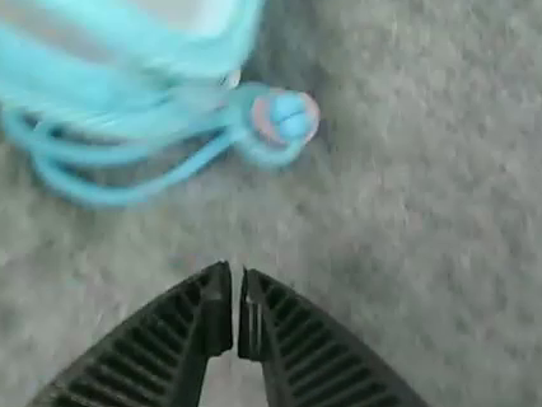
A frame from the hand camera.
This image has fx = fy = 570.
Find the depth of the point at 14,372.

18.0cm

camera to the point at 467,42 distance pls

22.5cm

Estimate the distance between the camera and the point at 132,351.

10.2cm

